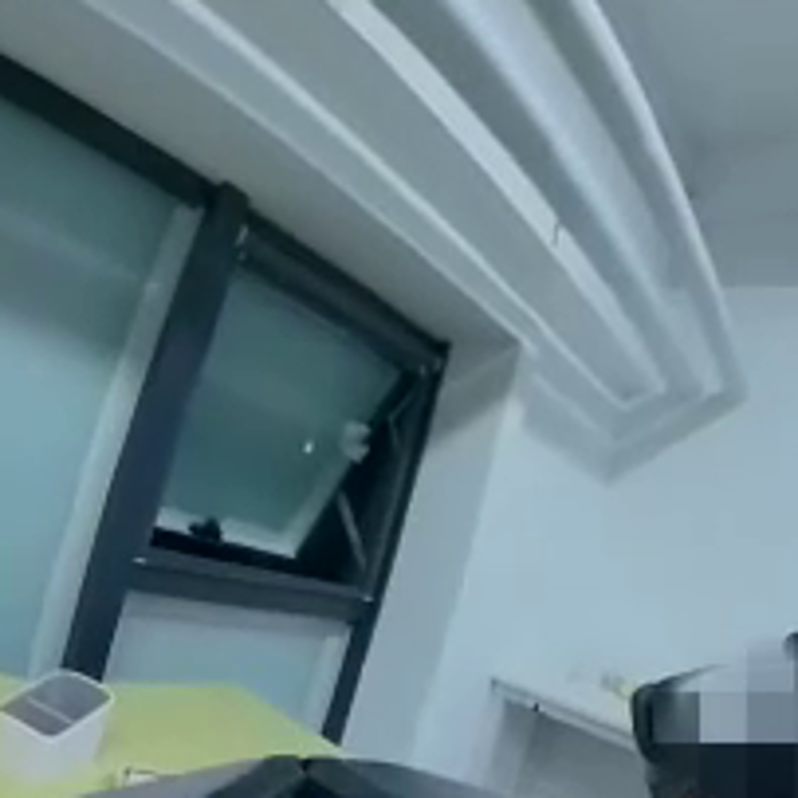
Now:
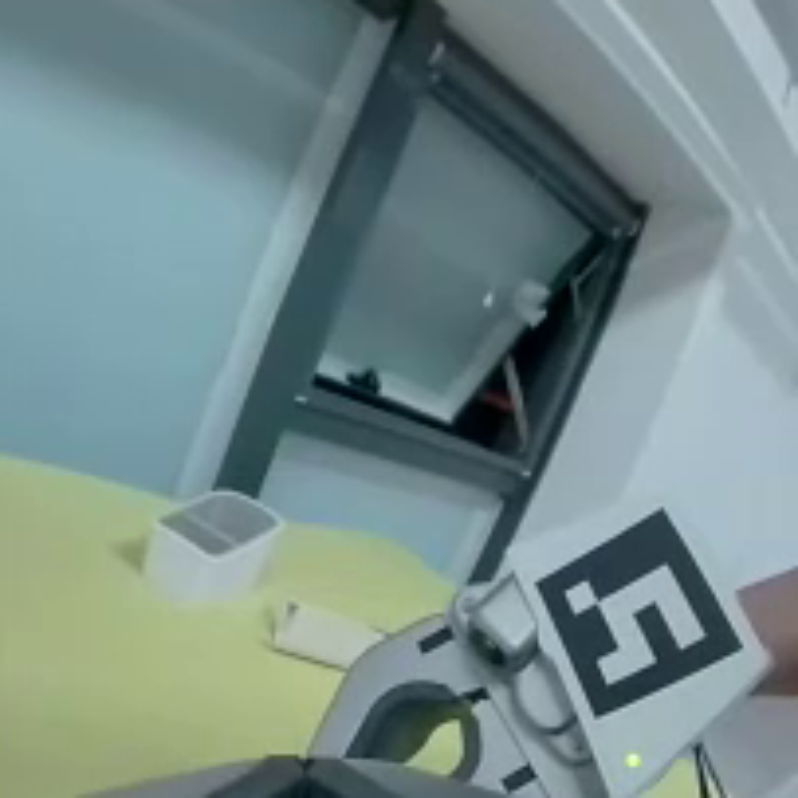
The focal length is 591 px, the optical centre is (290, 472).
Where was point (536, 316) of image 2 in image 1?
[360, 452]
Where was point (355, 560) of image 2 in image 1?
[198, 713]
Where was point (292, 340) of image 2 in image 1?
[128, 505]
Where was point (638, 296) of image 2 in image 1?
[447, 424]
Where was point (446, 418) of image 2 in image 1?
[288, 554]
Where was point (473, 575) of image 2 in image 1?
[334, 703]
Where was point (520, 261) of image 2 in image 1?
[339, 405]
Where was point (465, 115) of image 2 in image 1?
[275, 282]
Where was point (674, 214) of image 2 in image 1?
[470, 349]
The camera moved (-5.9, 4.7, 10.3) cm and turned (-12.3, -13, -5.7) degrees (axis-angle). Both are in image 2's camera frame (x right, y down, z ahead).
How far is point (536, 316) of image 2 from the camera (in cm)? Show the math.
Same point in image 1: (360, 452)
Lens distortion: too large to triangulate
Depth ≈ 166.4 cm
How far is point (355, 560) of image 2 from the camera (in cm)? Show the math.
Same point in image 1: (198, 713)
Lens distortion: too large to triangulate
Depth ≈ 89.9 cm
